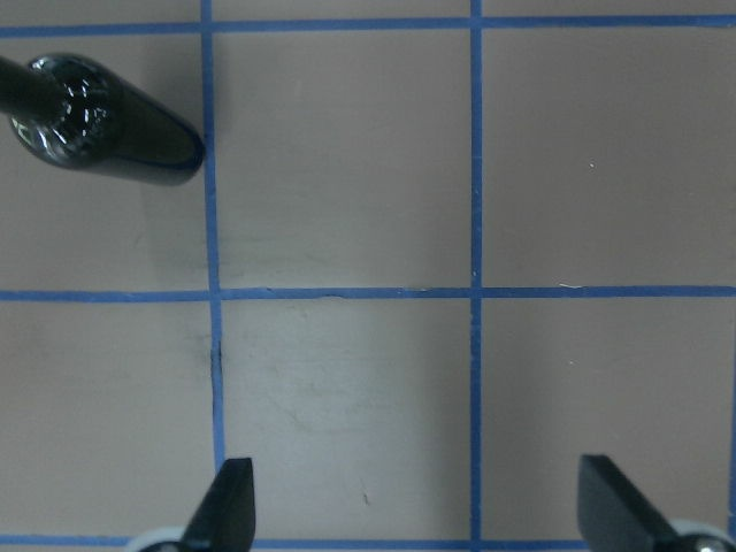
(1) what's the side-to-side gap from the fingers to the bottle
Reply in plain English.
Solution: The horizontal offset in the image from the tool tip to the bottle is 18.3 centimetres to the left.
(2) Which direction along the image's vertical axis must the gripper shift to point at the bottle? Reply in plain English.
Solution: For the jaws to point directly at the bottle, the camera frame direction is up.
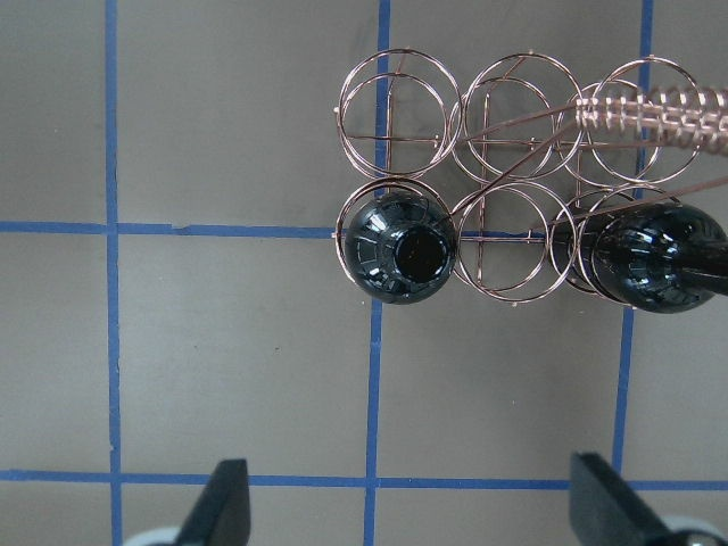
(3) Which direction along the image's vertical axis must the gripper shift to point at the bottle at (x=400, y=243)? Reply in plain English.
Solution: For the jaws to point directly at the bottle at (x=400, y=243), the camera frame direction is up.
